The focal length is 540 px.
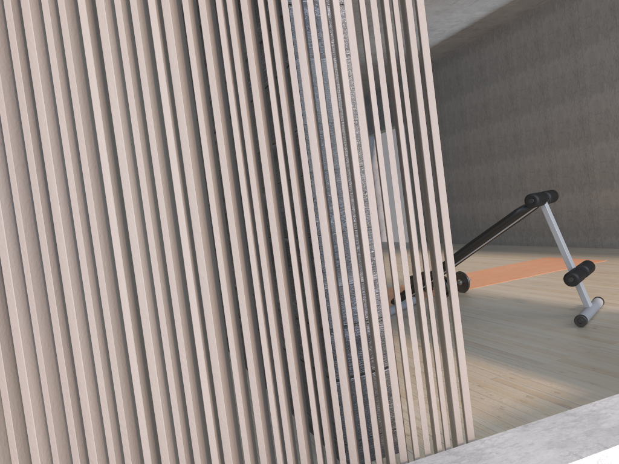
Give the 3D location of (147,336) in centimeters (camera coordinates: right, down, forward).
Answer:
(-30, 19, 98)

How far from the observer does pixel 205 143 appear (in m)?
1.01

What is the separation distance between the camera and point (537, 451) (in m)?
1.12

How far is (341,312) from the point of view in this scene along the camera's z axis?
1152 millimetres

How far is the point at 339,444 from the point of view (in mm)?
1113

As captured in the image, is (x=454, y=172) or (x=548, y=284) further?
(x=454, y=172)

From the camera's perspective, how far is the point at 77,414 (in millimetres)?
947

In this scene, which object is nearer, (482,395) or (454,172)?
(482,395)

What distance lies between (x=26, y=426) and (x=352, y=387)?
1.00 m

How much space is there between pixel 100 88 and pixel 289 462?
0.80 metres

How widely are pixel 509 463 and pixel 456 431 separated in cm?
15

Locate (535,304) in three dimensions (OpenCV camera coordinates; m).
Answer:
(1.50, 0.48, 3.57)

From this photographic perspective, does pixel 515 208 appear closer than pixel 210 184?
No

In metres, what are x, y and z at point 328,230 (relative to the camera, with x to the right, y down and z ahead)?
(0.04, 0.00, 1.11)

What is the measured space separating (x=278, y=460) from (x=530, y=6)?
20.9 ft

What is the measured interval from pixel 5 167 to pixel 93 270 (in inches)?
9.0

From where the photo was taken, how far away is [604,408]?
1.28 meters

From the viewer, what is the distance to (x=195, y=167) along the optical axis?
40.3 inches

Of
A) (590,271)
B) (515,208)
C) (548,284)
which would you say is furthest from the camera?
(515,208)

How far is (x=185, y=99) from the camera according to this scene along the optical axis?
1.01m

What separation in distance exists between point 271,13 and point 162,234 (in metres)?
0.49

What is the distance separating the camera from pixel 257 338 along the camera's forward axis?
1094 mm

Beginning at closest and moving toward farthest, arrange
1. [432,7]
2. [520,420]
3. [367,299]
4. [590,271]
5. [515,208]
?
[367,299]
[520,420]
[590,271]
[432,7]
[515,208]
